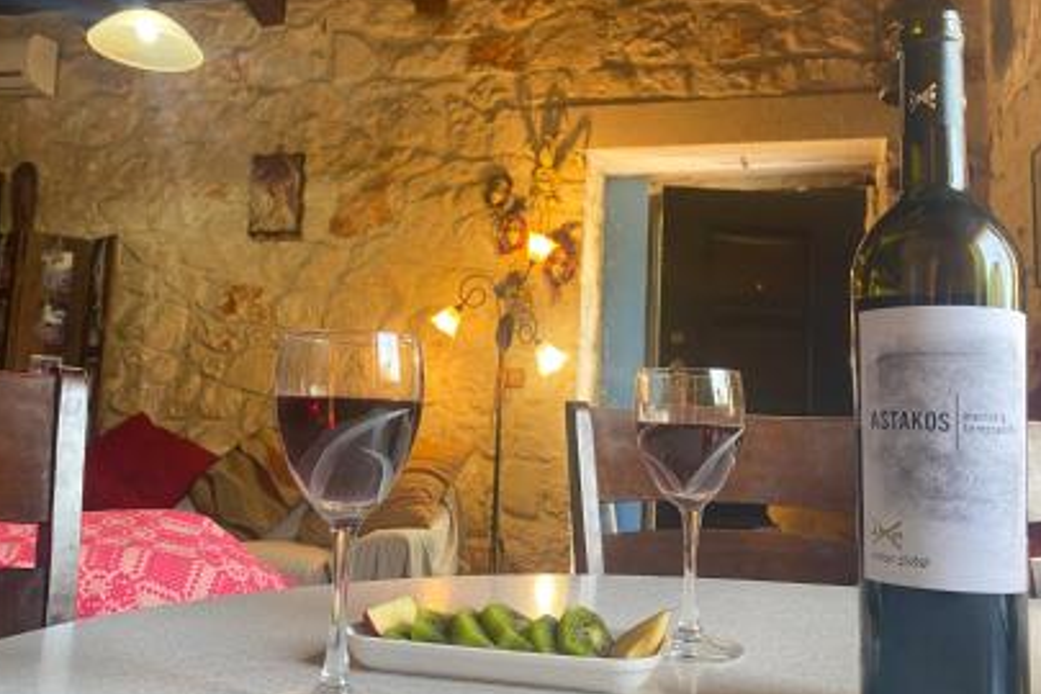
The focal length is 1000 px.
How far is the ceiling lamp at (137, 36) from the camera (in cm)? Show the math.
Edges: (85, 32), (204, 59)
Actual size ~ 40.5 cm
Size in the image = sqrt((204 - 85)**2 + (59 - 32)**2) = 122 px
Depth = focal length * actual size / size in the image = 1000 * 40.5 / 122 = 332.0 cm
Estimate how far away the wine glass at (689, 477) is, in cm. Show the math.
Edges: (689, 367), (689, 662)
Actual size ~ 20.8 cm
Size in the image = 662 - 367 = 295 px
Depth = focal length * actual size / size in the image = 1000 * 20.8 / 295 = 70.5 cm
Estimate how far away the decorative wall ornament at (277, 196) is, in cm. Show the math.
Edges: (278, 151), (276, 240)
Actual size ~ 39.4 cm
Size in the image = sqrt((278 - 276)**2 + (240 - 151)**2) = 89 px
Depth = focal length * actual size / size in the image = 1000 * 39.4 / 89 = 442.7 cm
